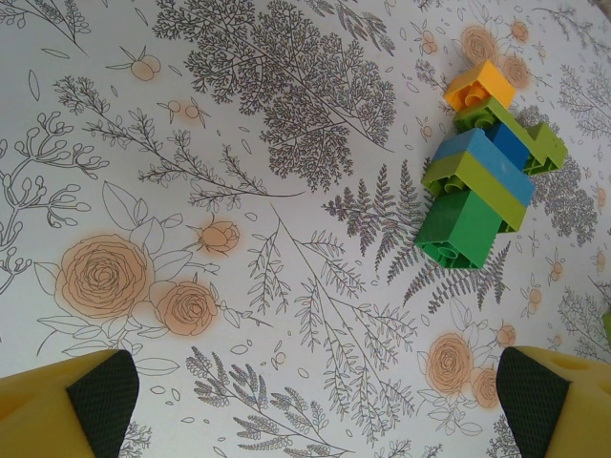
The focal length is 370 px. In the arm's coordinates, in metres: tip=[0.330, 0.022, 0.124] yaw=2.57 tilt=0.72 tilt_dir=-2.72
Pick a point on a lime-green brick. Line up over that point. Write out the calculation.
Lime-green brick: pixel (482, 114)
Where the gripper would land: (224, 322)
Offset right in the image ~ 0.168 m
Offset up in the image ~ 0.132 m
Image right, in the arm's axes = (cos(yaw), sin(yaw)) = (cos(2.57), sin(2.57)) = (-0.841, 0.541)
Image up, in the arm's axes = (-sin(yaw), cos(yaw)) = (-0.541, -0.841)
Move = offset right * image right + offset up * image up = 0.168 * (-0.841, 0.541) + 0.132 * (-0.541, -0.841) = (-0.213, -0.020) m
New position = tip + move = (0.330, 0.022) + (-0.213, -0.020) = (0.117, 0.002) m
Distance to move = sqrt((-0.213)**2 + (-0.020)**2) = 0.214 m
Already lined up (within 0.02 m)? 0.214 >= 0.02, so no
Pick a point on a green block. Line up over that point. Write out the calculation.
Green block: pixel (459, 228)
Where the gripper would land: (224, 322)
Offset right in the image ~ 0.132 m
Offset up in the image ~ 0.050 m
Image right, in the arm's axes = (cos(yaw), sin(yaw)) = (cos(2.57), sin(2.57)) = (-0.841, 0.541)
Image up, in the arm's axes = (-sin(yaw), cos(yaw)) = (-0.541, -0.841)
Move = offset right * image right + offset up * image up = 0.132 * (-0.841, 0.541) + 0.050 * (-0.541, -0.841) = (-0.138, 0.029) m
New position = tip + move = (0.330, 0.022) + (-0.138, 0.029) = (0.192, 0.051) m
Distance to move = sqrt((-0.138)**2 + 0.029**2) = 0.141 m
Already lined up (within 0.02 m)? 0.141 >= 0.02, so no
